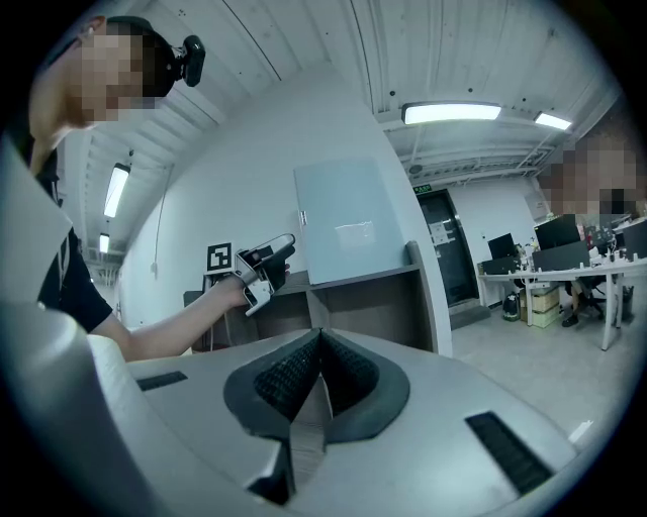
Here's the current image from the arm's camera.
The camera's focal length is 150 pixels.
point x=322, y=151 further than 100 cm from cam
=> No.
how far apart point x=443, y=174 and point x=346, y=316
In cm, please. Tell me briefly.
=> Somewhere around 348.1 cm.
Find the distance between point x=233, y=219 and the camera. In cm, please. Answer in a sentence.
=> I'd say 66.1 cm.
how far away is point x=344, y=191 from the camera in this shot
In cm, please. Answer in a sentence.
=> I'd say 37.5 cm.
Point x=443, y=174 is how far from the camera in cm? Tell me briefly.
=> About 234.3 cm.
Is point x=249, y=268 in front of point x=346, y=316, as seen from the camera?
=> Yes.
At what distance from the camera does point x=229, y=285 appear in cm? Tell me briefly.
=> Somewhere near 27.6 cm.
